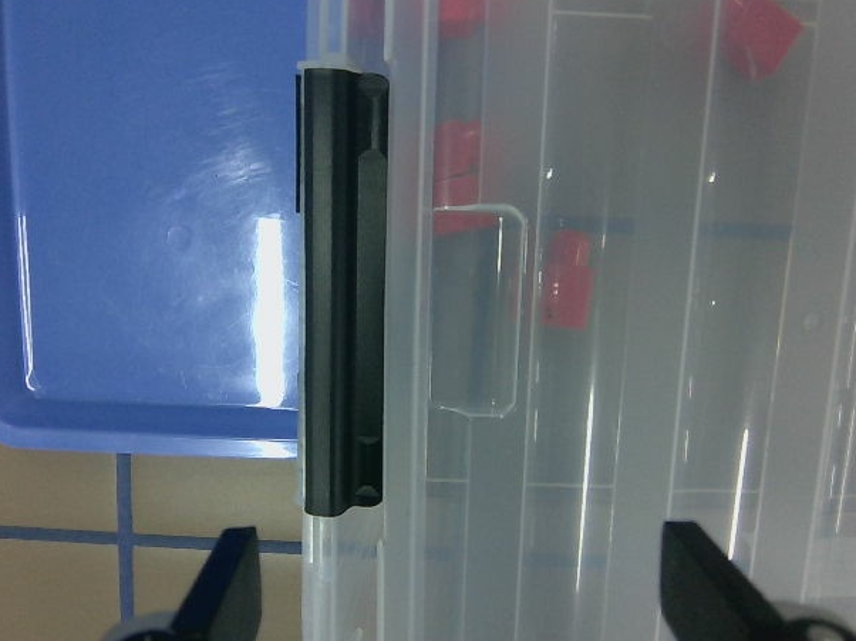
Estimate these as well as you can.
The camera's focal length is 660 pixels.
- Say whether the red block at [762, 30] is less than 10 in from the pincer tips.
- nope
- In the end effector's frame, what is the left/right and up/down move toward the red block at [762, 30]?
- 7.7 in right, 7.5 in up
